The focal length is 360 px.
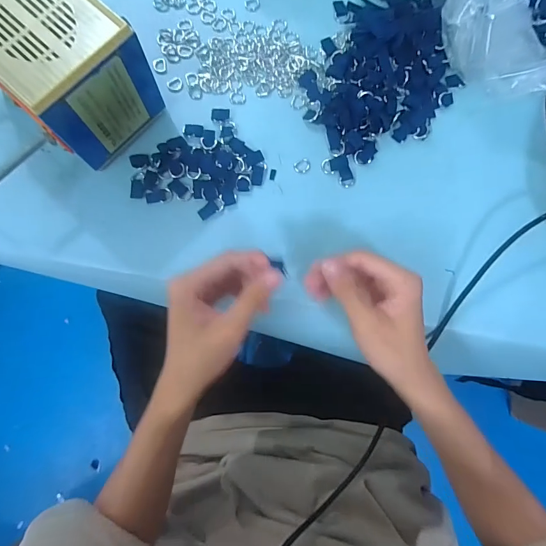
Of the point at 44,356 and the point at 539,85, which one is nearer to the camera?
the point at 539,85

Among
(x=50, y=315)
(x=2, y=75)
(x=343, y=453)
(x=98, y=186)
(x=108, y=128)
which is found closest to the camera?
(x=2, y=75)

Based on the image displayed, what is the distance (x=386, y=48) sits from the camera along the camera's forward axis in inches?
16.10

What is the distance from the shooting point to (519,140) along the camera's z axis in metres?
0.415

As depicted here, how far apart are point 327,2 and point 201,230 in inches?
13.09

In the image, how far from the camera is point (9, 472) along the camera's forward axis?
105.9cm

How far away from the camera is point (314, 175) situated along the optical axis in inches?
15.78

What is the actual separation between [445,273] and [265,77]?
1.003 feet

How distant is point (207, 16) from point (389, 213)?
33.1 cm

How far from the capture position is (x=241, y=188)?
0.391 metres

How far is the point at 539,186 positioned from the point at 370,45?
25.0 cm

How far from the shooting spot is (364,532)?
42.7cm

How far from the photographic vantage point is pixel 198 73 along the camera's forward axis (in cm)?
40.9

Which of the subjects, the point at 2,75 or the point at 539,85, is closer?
the point at 2,75

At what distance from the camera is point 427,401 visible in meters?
0.319

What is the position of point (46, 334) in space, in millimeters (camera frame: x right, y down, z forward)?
(-729, 189, 1119)

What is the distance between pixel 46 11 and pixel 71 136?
104 mm

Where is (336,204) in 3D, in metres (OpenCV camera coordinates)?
(0.070, -0.080, 0.399)

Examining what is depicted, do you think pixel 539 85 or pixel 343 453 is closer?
pixel 539 85

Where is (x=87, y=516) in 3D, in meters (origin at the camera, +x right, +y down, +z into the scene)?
(-0.173, 0.222, 0.336)

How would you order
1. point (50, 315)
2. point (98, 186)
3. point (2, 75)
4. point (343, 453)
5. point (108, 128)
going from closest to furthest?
point (2, 75) → point (108, 128) → point (98, 186) → point (343, 453) → point (50, 315)

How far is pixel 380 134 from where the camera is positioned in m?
0.405

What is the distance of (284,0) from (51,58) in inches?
11.86
